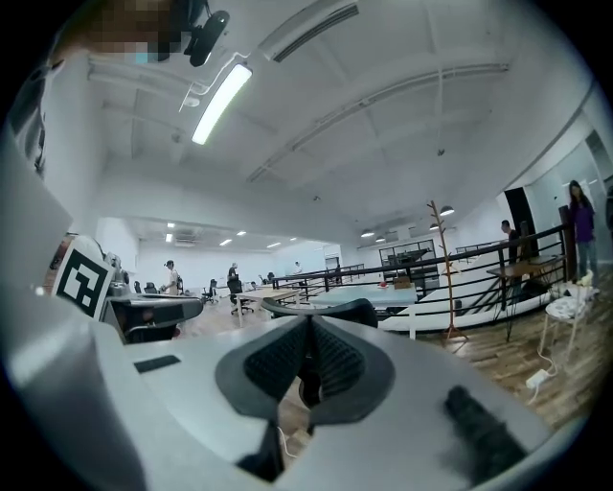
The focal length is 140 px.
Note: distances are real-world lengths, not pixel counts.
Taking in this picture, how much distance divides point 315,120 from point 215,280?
7.427m

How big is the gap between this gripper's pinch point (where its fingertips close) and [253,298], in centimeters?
279.2

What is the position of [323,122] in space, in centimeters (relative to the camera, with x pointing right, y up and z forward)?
(23.7, 204.4, 198.4)

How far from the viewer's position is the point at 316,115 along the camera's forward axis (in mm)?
1924

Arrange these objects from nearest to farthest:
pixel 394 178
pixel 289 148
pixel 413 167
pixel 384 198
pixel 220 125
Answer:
pixel 220 125
pixel 289 148
pixel 413 167
pixel 394 178
pixel 384 198

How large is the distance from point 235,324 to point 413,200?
823.1 cm

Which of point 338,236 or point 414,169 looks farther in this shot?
point 338,236

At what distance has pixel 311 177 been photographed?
12.761ft

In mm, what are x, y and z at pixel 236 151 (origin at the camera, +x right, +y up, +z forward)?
(-1476, 1907, 2457)

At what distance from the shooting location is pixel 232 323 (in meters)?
3.225

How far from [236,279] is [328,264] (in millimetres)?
4000

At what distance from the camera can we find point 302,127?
213.3 centimetres

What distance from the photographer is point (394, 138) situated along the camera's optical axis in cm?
254.8

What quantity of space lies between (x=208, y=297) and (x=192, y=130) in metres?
6.616

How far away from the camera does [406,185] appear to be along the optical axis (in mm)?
4706

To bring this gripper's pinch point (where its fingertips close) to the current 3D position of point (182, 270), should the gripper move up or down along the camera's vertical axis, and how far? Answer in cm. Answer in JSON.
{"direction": "down", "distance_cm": 117.4}

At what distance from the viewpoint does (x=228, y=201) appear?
9.830ft

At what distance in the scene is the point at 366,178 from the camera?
172.60 inches

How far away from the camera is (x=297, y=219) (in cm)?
476.1

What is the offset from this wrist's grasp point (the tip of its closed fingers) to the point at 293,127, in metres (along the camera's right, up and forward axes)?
(-0.264, 2.128, 2.023)

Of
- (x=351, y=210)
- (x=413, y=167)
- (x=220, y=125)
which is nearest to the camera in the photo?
(x=220, y=125)

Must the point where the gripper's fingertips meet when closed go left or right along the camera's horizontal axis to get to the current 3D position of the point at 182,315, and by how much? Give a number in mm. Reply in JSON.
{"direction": "left", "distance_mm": 169}

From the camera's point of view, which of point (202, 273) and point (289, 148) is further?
point (202, 273)

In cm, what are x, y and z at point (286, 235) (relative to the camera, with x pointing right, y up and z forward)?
(-67.2, 29.4, 436.4)

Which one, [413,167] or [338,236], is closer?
[413,167]

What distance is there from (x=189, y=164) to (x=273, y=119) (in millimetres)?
2001

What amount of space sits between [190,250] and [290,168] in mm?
6316
